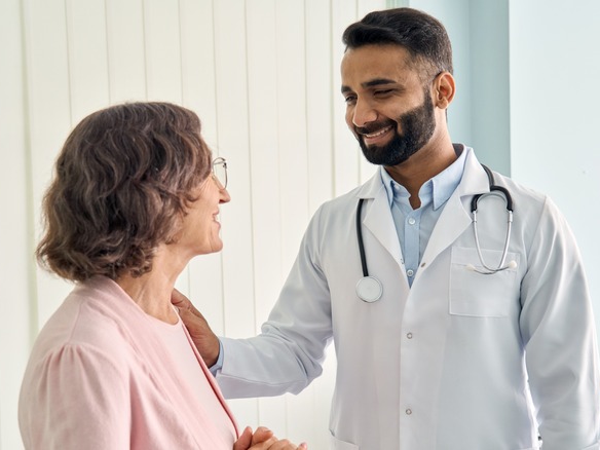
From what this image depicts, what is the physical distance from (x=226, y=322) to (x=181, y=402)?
103cm

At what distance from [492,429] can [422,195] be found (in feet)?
1.69

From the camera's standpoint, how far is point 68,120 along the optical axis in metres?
1.74

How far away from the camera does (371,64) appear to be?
1573mm

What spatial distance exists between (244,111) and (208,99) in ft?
0.40

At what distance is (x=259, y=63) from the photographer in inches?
82.6

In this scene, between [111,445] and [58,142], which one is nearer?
[111,445]

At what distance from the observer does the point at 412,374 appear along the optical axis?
1.49 m

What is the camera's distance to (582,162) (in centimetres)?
276

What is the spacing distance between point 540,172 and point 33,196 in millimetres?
1798

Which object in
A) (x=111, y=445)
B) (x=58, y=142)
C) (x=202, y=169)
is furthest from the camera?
(x=58, y=142)

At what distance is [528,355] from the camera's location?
149 centimetres

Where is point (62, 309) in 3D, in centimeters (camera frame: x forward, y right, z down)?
(98, -32, 11)

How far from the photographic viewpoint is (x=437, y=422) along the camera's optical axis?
147 centimetres

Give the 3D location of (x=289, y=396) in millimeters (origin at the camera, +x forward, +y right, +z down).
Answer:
(2153, -32, 507)

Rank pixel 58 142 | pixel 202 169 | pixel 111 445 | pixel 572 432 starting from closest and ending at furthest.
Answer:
pixel 111 445
pixel 202 169
pixel 572 432
pixel 58 142

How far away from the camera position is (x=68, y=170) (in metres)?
1.02

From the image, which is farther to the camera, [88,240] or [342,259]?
[342,259]

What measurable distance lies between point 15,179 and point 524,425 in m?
1.24

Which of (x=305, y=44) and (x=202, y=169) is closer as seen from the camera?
(x=202, y=169)

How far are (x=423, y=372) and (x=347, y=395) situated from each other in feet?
0.67

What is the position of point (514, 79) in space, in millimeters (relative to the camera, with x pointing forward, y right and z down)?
(2585, 764, -518)

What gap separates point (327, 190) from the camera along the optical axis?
229cm
